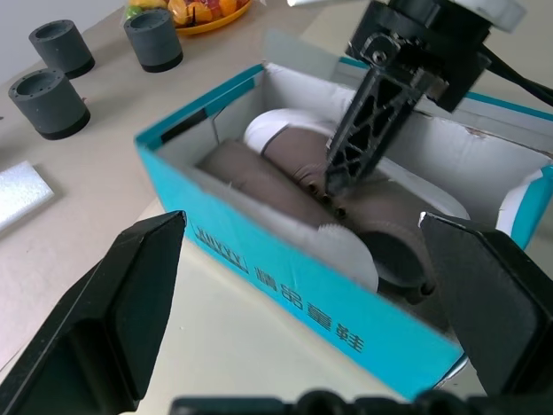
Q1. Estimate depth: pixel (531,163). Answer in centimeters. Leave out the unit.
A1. 18

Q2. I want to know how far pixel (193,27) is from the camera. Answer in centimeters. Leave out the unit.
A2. 49

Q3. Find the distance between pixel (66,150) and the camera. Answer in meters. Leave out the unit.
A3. 0.38

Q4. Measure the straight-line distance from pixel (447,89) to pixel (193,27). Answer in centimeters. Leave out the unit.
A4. 43

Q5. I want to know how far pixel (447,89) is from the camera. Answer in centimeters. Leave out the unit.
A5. 16

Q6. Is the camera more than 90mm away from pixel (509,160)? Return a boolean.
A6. True

